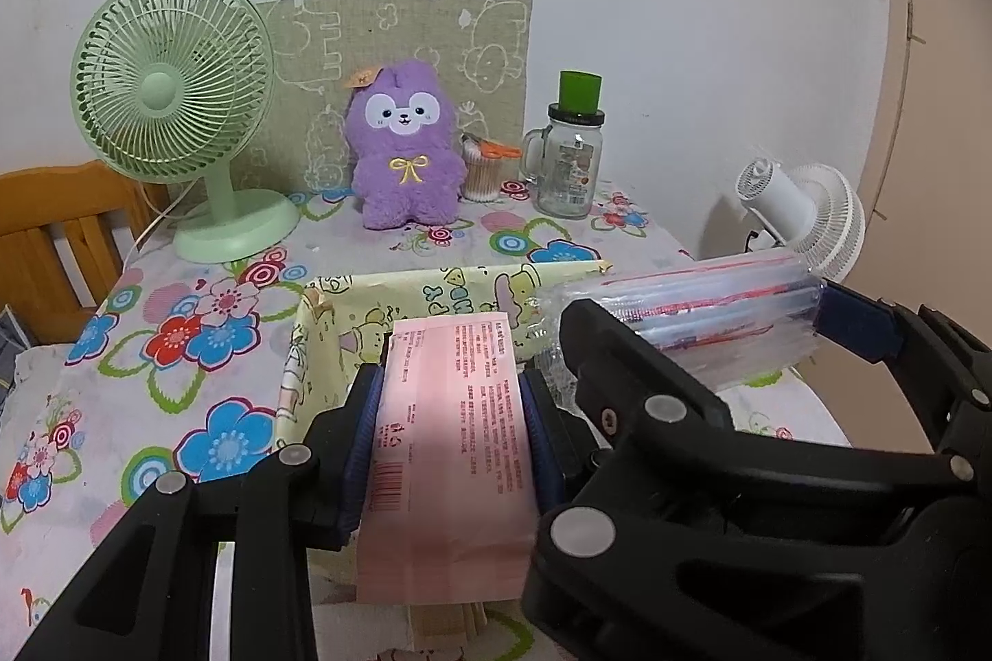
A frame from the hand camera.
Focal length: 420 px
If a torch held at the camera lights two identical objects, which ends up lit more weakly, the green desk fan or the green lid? the green lid
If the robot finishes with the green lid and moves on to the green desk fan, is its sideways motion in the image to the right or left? left
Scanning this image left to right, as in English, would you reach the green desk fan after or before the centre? before
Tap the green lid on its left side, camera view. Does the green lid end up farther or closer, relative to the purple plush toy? farther
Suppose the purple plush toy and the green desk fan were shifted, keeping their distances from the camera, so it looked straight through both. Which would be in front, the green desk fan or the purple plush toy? the green desk fan
